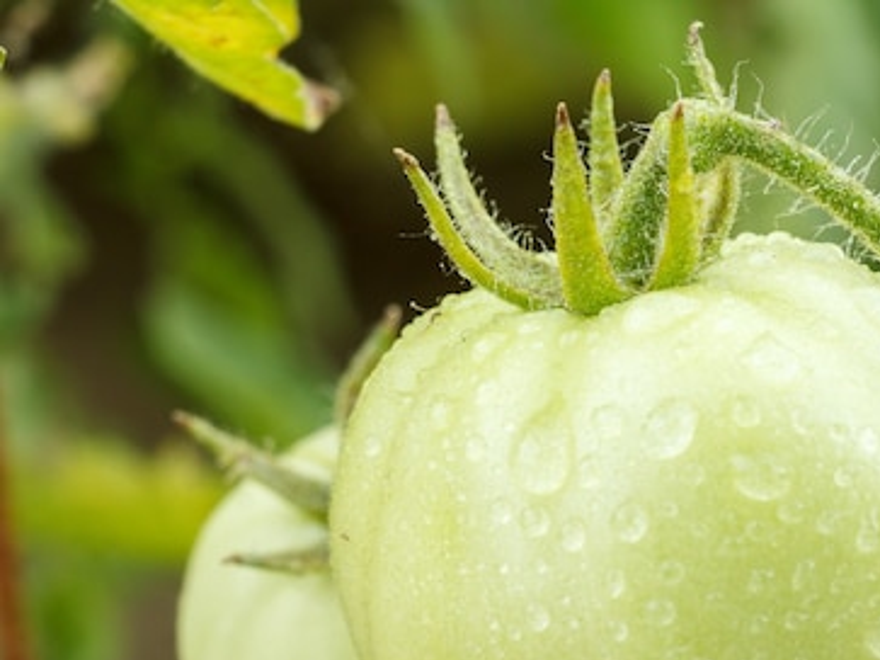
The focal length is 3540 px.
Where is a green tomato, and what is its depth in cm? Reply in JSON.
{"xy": [677, 566], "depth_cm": 29.7}
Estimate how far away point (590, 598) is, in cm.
29.7
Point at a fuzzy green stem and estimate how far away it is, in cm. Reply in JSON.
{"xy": [859, 222], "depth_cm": 31.0}
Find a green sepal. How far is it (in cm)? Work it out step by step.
Location: (578, 229)
Endpoints: (561, 103), (595, 314)
Size in pixels = sqrt((595 - 561)^2 + (314 - 103)^2) = 214 px
True size: about 1.8 cm
Depth = focal length * true size / size in pixels = 3540 * 1.8 / 214 = 29.8 cm
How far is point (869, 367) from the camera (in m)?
0.304
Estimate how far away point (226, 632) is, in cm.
38.7
